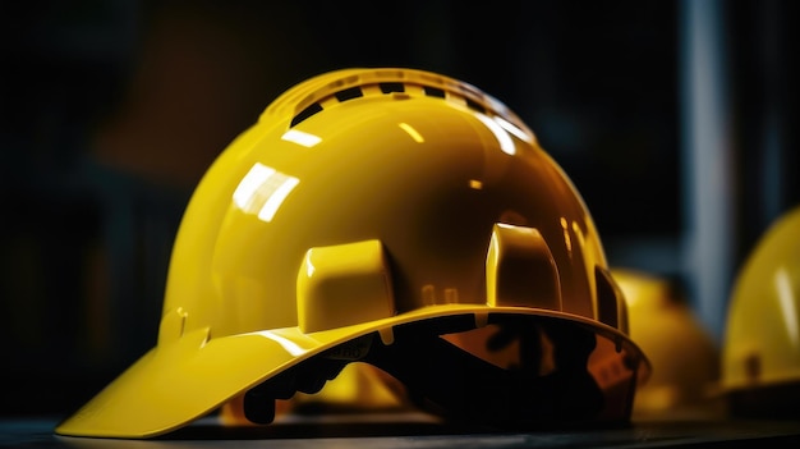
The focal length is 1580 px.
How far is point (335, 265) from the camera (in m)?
0.756
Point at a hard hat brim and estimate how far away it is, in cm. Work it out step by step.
Pixel: (244, 366)
Opposite edges: (60, 427), (617, 330)
Apparent size = √((617 - 60)² + (427 - 330)²) = 565 px
Physical size ≈ 27.3 cm
Distance from the camera = focal length · physical size / apparent size = 1580 · 27.3 / 565 = 76.3 cm
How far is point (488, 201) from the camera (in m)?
0.792
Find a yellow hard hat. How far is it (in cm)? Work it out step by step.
Pixel: (384, 267)
Opposite edges: (169, 283), (598, 252)
Apparent size = √((598 - 169)² + (283 - 252)²) = 430 px
Physical size ≈ 21.6 cm
Distance from the camera = focal length · physical size / apparent size = 1580 · 21.6 / 430 = 79.4 cm
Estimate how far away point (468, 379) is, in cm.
90.5
